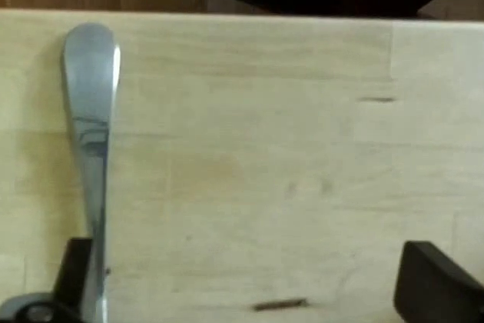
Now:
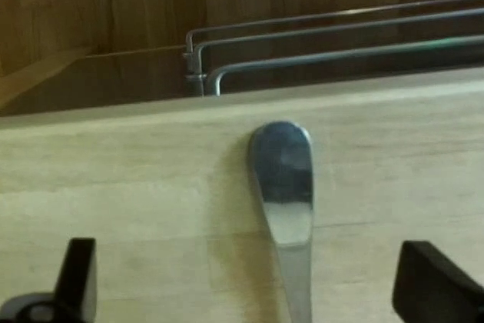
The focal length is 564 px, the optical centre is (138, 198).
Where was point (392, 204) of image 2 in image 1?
[189, 120]
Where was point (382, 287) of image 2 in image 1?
[178, 210]
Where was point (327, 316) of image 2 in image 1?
[126, 232]
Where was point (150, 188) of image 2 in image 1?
out of view
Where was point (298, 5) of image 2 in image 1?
hidden
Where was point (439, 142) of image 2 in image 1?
[231, 65]
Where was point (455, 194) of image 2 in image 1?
[247, 118]
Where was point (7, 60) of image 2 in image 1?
out of view
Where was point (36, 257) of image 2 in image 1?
out of view
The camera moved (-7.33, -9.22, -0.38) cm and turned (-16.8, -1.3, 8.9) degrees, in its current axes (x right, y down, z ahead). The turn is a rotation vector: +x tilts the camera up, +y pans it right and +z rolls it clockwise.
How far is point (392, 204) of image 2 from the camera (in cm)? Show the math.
Same point in image 1: (189, 120)
Lens distortion: small
Corrected for the turn = (189, 120) rotated by (16.8, 1.3, -8.9) degrees = (180, -70)
Shift in y = -70 - 204 = -274 px
Pixels from centre = -70 - 198 = -268 px
Depth = (focal length * move down - pixels from centre * move ahead) / shift = (564 * (-9.22) - (-268) * (-0.38)) / (-274) = (-5200.08 - 101.84) / (-274) = -5301.92 / (-274) = 19.4 cm
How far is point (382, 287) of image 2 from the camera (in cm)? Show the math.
Same point in image 1: (178, 210)
Lens distortion: small
Corrected for the turn = (178, 210) rotated by (16.8, 1.3, -8.9) degrees = (181, 33)
Shift in y = 33 - 287 = -254 px
Pixels from centre = 33 - 198 = -165 px
Depth = (focal length * move down - pixels from centre * move ahead) / shift = (564 * (-9.22) - (-165) * (-0.38)) / (-254) = (-5200.08 - 62.7) / (-254) = -5262.78 / (-254) = 20.7 cm
